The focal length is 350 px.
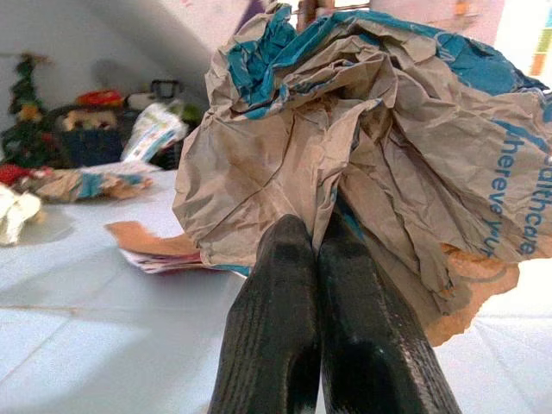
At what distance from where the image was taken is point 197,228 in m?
0.135

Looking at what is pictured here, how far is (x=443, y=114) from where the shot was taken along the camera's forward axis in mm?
97

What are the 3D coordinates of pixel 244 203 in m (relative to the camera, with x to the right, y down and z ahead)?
(-0.011, 0.000, 0.131)

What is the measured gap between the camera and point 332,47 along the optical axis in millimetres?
102

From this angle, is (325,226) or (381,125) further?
(381,125)

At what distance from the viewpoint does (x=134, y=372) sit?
0.213m

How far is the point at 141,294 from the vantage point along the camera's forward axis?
290 millimetres

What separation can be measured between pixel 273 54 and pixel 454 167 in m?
0.065

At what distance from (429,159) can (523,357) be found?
0.750 feet

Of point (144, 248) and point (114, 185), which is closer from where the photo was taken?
point (144, 248)

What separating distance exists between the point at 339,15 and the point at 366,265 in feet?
0.249

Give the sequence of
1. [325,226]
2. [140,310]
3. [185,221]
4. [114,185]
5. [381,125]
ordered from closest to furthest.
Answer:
[325,226] < [381,125] < [185,221] < [140,310] < [114,185]

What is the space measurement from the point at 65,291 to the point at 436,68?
310 millimetres

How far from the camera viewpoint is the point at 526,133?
9.2cm

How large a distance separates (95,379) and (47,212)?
1.044 ft

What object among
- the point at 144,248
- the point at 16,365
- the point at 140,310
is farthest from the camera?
the point at 144,248

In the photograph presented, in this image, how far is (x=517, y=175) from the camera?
9.3 centimetres

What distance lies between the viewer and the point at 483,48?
0.104m

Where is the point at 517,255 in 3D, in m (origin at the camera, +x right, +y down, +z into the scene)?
(0.069, 0.015, 0.098)

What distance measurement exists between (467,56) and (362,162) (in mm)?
44

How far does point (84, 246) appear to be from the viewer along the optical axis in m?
0.366

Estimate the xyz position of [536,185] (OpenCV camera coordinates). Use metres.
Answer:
(0.069, -0.005, 0.092)

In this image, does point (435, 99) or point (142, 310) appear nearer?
point (435, 99)
